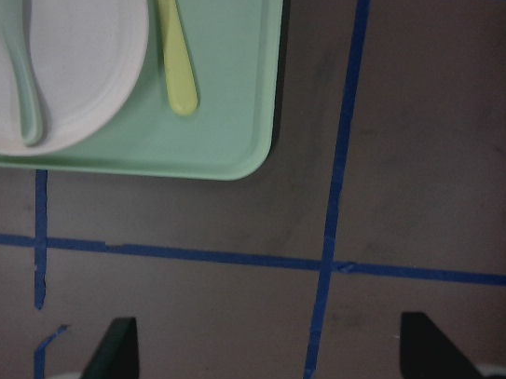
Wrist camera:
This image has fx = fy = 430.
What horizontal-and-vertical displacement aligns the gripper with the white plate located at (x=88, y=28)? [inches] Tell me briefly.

4.9 inches left and 5.8 inches up should do it.

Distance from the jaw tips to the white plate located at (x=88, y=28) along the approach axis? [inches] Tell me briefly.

7.2 inches in the pointing direction.

